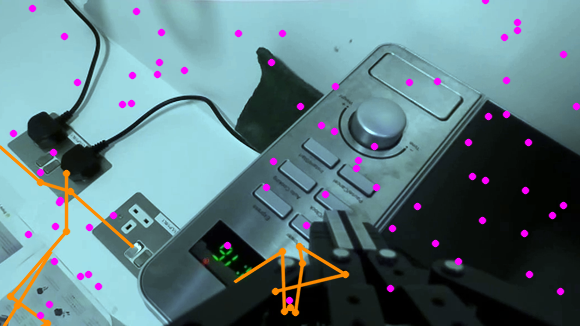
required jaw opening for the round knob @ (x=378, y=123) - 3.1 cm
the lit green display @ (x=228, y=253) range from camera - 19.9 cm
